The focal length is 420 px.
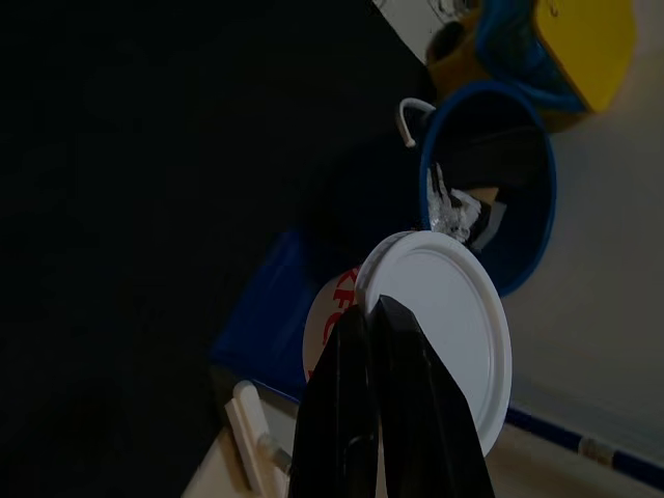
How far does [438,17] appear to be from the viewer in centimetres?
85.2

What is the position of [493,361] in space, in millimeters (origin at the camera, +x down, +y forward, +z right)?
(40, 144, 55)

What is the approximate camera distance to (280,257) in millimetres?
680

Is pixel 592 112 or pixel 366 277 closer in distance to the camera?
pixel 366 277

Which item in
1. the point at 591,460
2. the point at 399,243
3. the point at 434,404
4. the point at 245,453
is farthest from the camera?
the point at 245,453

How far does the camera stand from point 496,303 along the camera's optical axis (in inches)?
5.78

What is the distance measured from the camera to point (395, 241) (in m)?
0.122

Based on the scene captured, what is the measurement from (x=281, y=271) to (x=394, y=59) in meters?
0.455

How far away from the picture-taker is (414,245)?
0.126m

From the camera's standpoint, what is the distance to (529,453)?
486mm

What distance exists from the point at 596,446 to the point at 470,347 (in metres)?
0.344

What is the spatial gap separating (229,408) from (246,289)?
0.564ft

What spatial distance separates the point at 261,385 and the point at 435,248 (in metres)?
0.560

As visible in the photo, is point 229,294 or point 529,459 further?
point 229,294

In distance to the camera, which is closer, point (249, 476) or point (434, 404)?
point (434, 404)

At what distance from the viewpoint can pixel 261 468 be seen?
1.985 ft

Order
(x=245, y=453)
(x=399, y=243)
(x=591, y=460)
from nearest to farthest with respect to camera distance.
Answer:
(x=399, y=243), (x=591, y=460), (x=245, y=453)

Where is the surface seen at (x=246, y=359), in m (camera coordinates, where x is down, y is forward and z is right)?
(0.176, 0.657, -0.135)

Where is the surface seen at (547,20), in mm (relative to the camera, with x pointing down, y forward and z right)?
(-341, 628, 323)

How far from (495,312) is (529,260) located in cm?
55.0

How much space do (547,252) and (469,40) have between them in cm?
39.9

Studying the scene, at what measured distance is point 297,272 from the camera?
27.08 inches

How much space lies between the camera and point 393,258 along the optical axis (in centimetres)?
11.7
